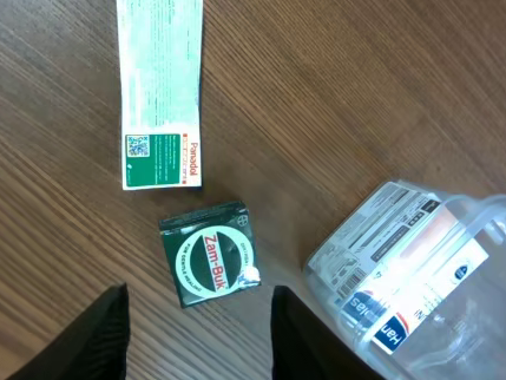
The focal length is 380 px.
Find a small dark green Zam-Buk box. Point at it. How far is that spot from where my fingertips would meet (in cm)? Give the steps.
Where the fingertips would meet: pixel (199, 303), depth ≈ 9.5 cm
Small dark green Zam-Buk box: pixel (208, 237), depth ≈ 26.0 cm
Forward = object depth − fingertip depth = 26.0 − 9.5 = 16.5 cm
Right of the fingertips ≈ 0.4 cm
Down from the fingertips ≈ 1.3 cm
Total distance = √(forward² + right² + down²) = √(16.5² + 0.4² + 1.3²) = 16.6 cm
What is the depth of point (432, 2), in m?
0.282
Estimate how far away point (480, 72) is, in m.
0.302
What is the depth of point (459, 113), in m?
0.307
